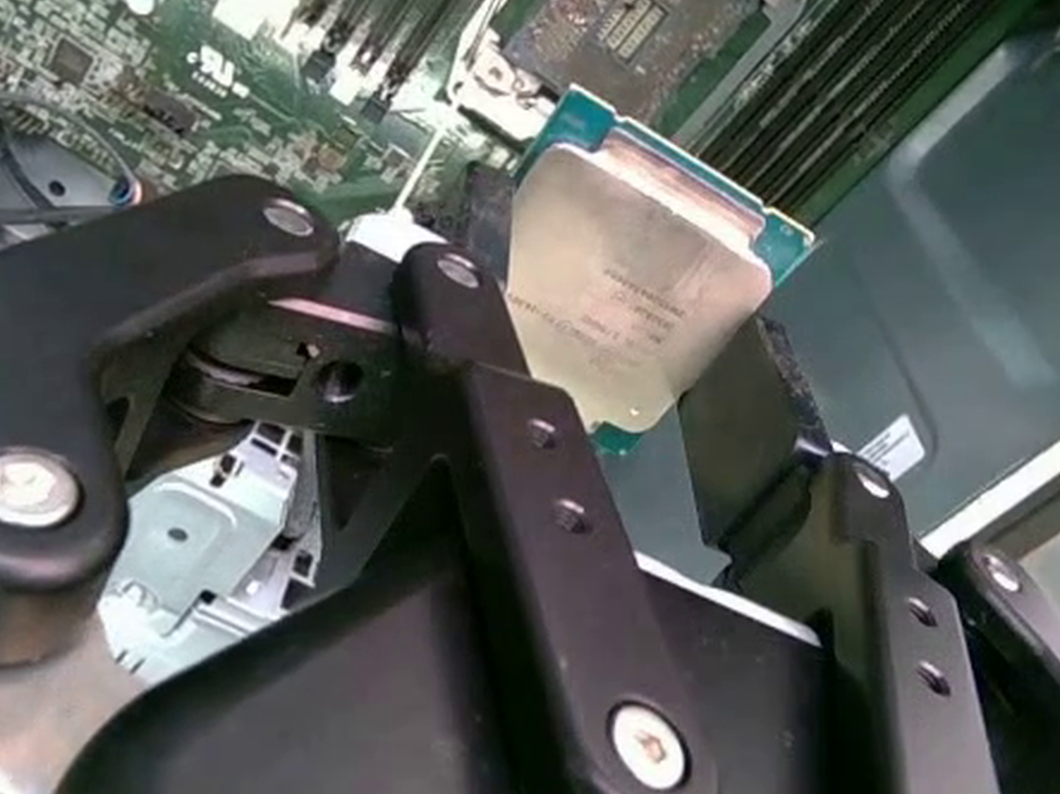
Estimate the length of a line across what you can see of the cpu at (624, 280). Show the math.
Physical size ≈ 4.0 cm
Edges: (513, 209), (723, 343)
Size in pixels = √((723 - 513)² + (343 - 209)²) = 249 px
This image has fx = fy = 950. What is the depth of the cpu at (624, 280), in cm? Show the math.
Depth = focal length · physical size / size in pixels = 950 · 4.0 / 249 = 15.3 cm
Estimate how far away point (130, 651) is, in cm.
32.1
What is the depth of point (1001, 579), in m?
0.114
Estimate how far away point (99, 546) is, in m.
0.062
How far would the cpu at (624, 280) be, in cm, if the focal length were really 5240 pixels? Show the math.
Depth = focal length · physical size / size in pixels = 5240 · 4.0 / 249 = 84.2 cm
